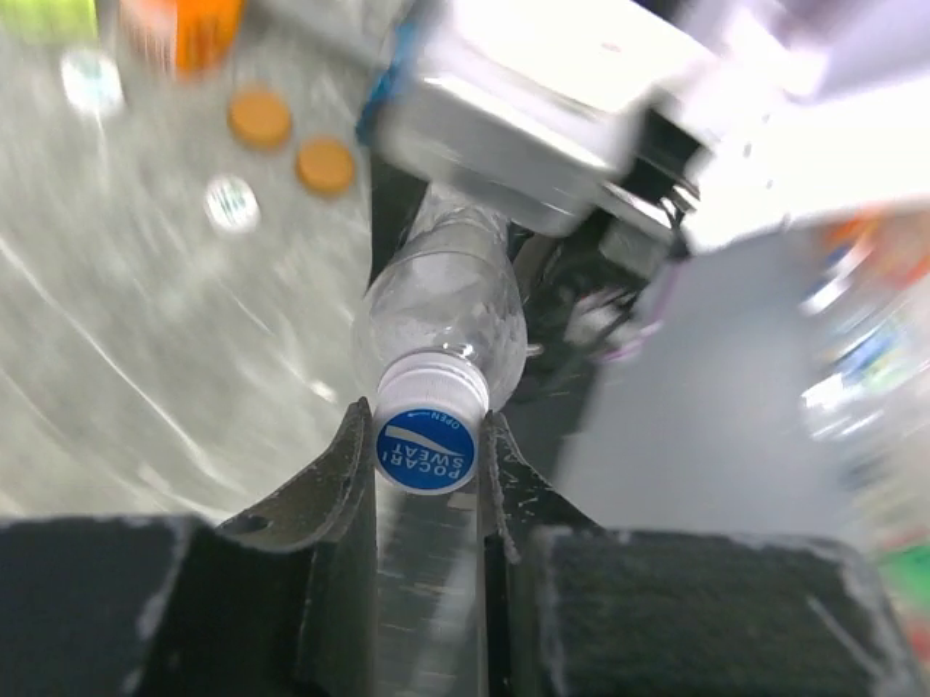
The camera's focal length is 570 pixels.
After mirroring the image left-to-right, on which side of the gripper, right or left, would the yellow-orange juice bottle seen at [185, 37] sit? Right
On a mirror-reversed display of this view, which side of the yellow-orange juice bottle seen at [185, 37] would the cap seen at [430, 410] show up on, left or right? Left
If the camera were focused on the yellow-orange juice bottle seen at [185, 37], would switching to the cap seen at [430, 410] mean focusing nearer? Yes
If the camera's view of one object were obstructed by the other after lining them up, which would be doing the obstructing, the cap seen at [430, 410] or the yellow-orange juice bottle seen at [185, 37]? The cap
